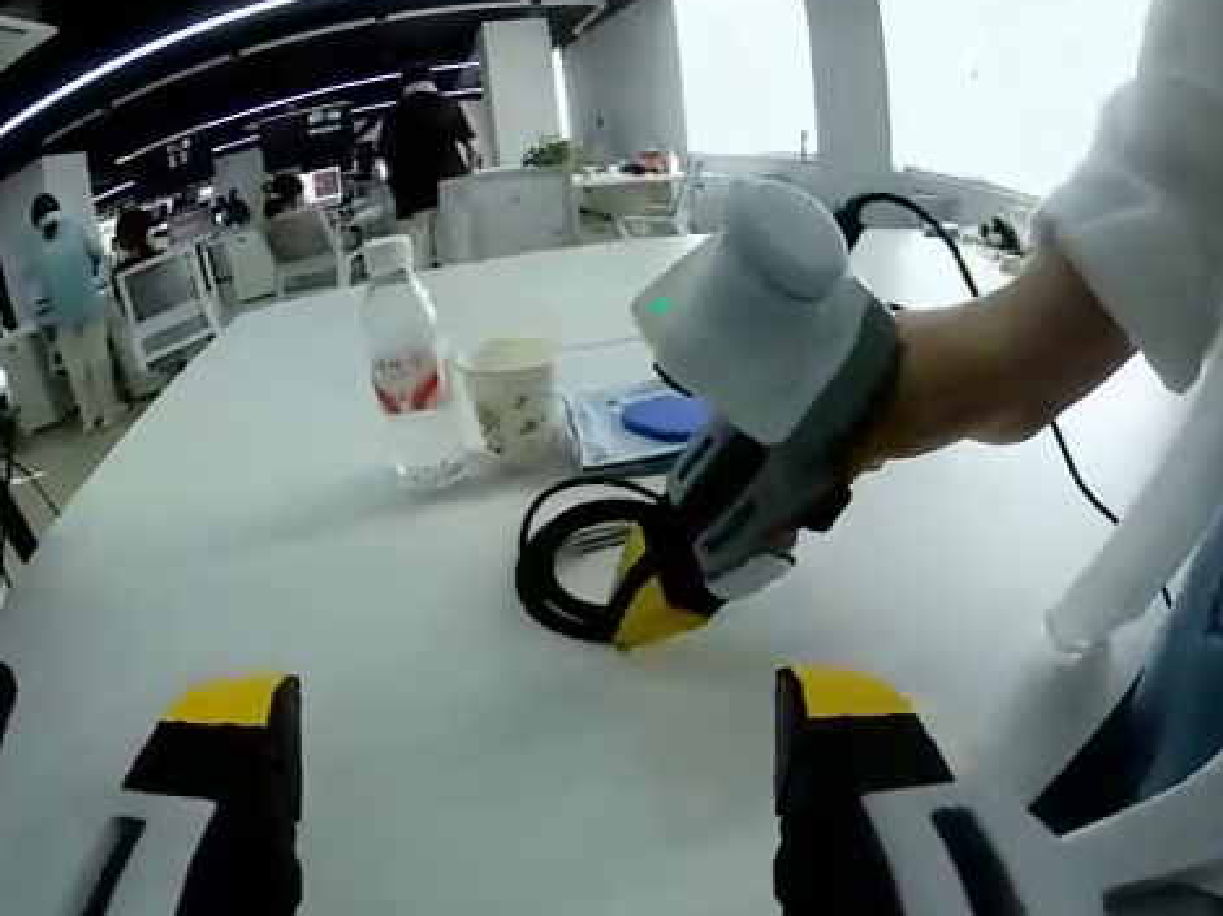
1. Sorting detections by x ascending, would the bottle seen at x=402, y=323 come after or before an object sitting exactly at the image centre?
before
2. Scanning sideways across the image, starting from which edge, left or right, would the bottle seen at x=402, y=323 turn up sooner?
left
